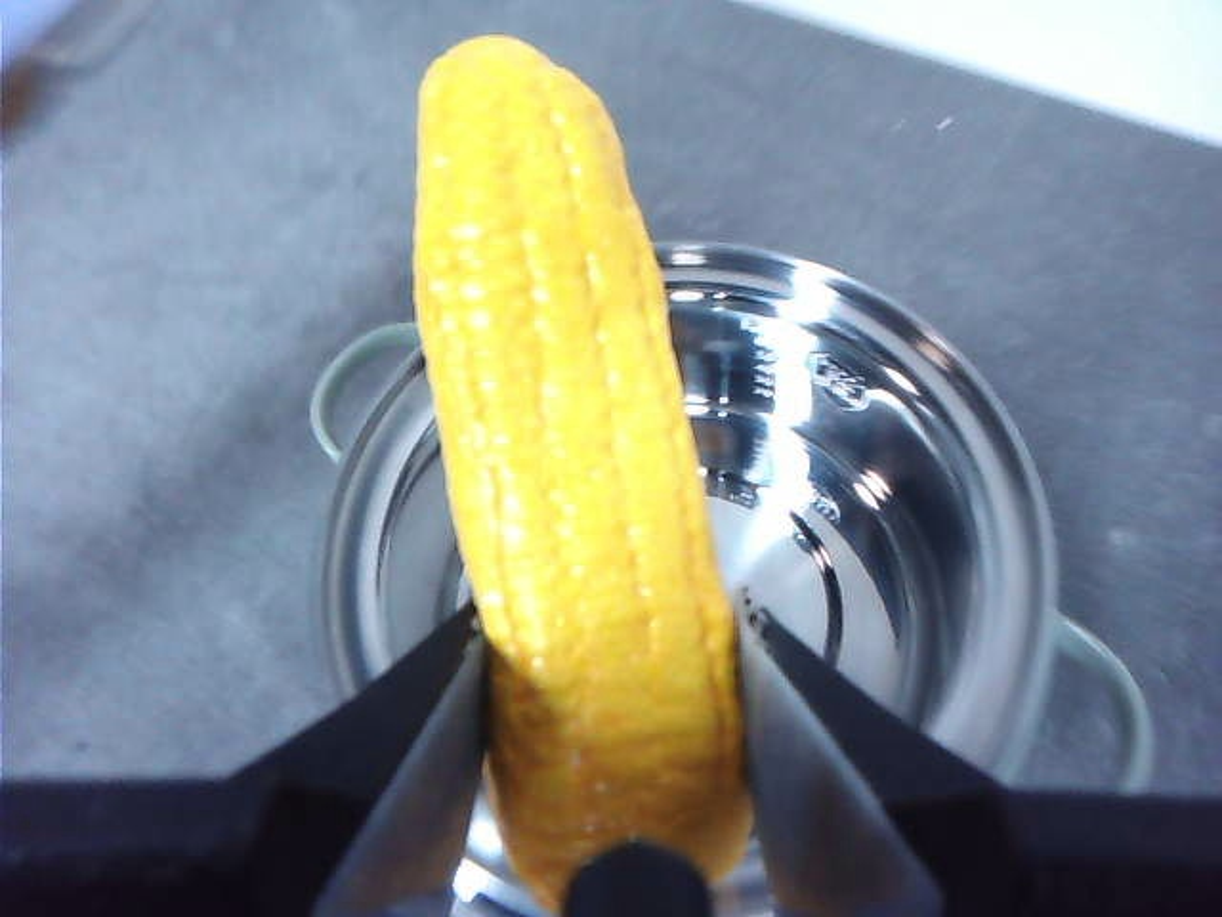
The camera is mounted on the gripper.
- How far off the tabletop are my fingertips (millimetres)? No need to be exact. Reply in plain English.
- The drop is 260 millimetres.
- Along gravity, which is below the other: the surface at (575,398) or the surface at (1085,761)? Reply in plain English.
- The surface at (1085,761) is lower.
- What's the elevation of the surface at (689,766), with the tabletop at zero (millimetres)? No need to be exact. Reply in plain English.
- It's 274 millimetres up.
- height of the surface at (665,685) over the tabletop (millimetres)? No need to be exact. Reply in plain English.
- Its height is 279 millimetres.
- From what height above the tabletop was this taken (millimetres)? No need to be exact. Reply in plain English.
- It's 390 millimetres up.
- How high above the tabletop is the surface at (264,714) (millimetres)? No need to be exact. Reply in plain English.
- It's 0 millimetres up.
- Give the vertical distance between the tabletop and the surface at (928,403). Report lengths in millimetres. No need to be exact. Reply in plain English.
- It's 126 millimetres up.
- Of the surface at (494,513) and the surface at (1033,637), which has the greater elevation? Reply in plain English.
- It's the surface at (494,513).
